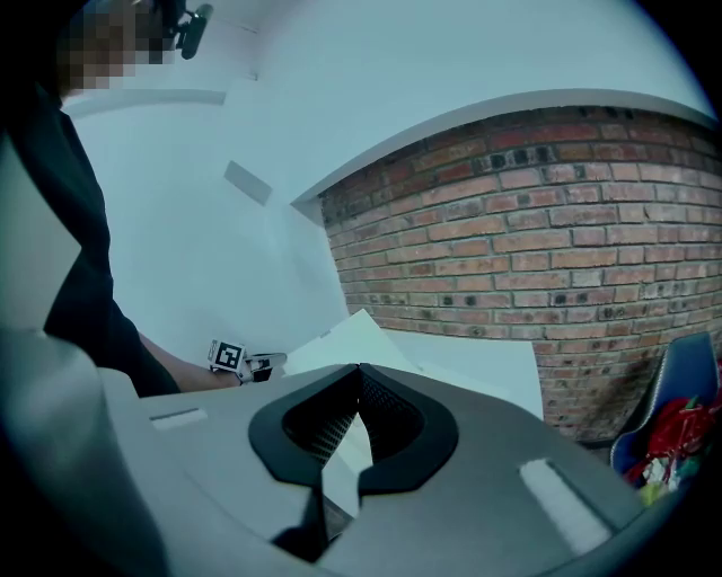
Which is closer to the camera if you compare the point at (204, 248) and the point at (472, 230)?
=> the point at (472, 230)
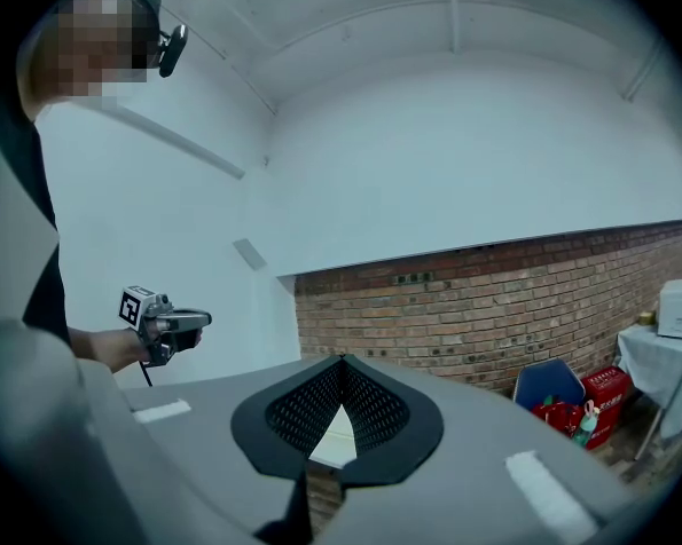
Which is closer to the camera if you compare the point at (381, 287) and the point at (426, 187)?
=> the point at (426, 187)
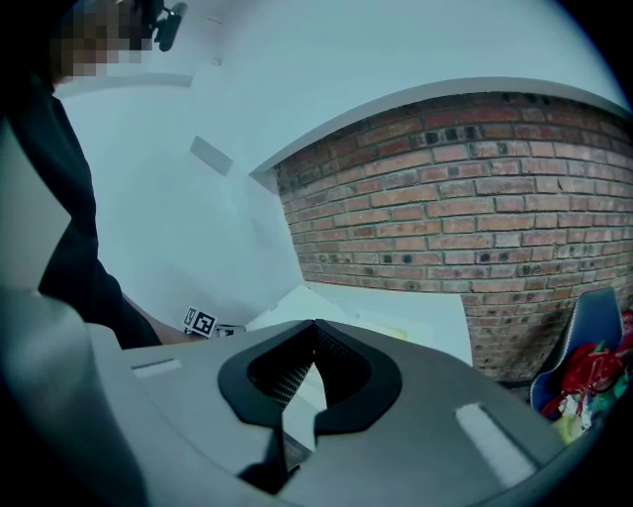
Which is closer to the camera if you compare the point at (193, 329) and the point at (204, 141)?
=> the point at (193, 329)
